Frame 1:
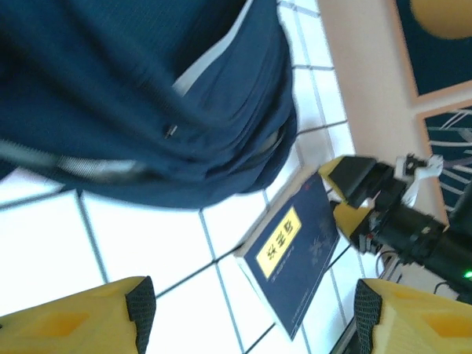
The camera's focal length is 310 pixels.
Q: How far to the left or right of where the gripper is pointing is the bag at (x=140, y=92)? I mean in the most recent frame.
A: Left by 2.5 in.
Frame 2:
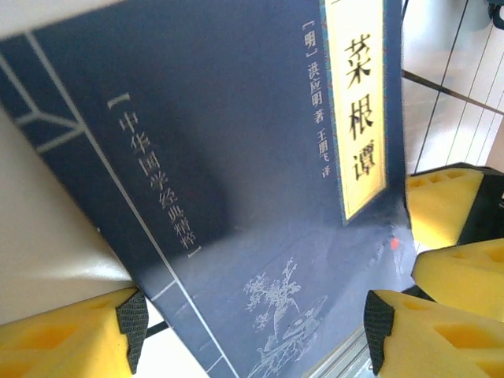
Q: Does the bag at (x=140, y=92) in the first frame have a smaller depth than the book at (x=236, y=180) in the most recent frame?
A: Nope.
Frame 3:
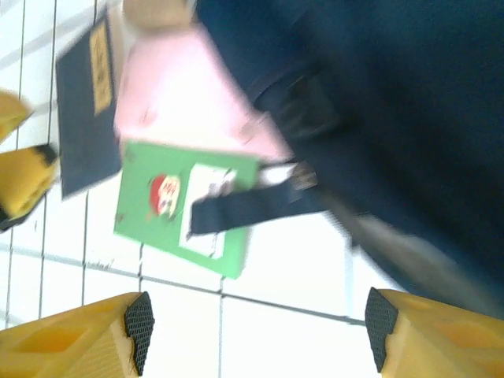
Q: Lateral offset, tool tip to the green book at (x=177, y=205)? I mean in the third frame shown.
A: Left by 2.5 in.
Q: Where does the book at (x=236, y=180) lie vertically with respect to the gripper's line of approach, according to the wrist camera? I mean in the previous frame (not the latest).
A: Up by 1.3 in.
